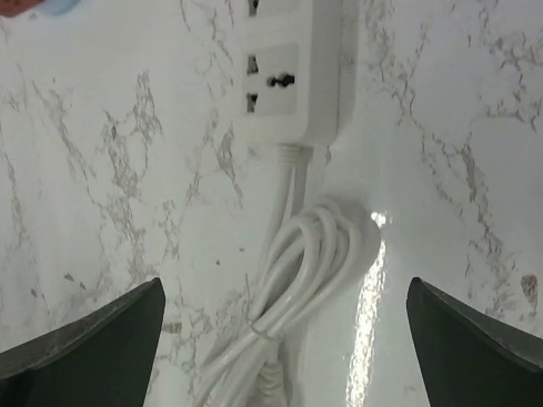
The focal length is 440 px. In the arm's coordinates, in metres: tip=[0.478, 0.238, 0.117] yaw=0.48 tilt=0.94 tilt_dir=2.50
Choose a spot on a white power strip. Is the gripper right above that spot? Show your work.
White power strip: at (288, 10)
Where the gripper would land: (379, 263)
Offset right in the image: about -0.035 m
Offset up in the image: about 0.128 m
Image right, in the arm's axes = (cos(yaw), sin(yaw)) = (cos(0.48), sin(0.48)) = (0.887, 0.462)
Image up, in the arm's axes = (-sin(yaw), cos(yaw)) = (-0.462, 0.887)
Move = offset right * image right + offset up * image up = -0.035 * (0.887, 0.462) + 0.128 * (-0.462, 0.887) = (-0.090, 0.097) m
Target = tip + move = (0.478, 0.238) + (-0.090, 0.097) = (0.388, 0.335) m
Length of the move = sqrt((-0.090)^2 + 0.097^2) = 0.132 m
Lined up (within 0.02 m)? 0.132 >= 0.02, so no
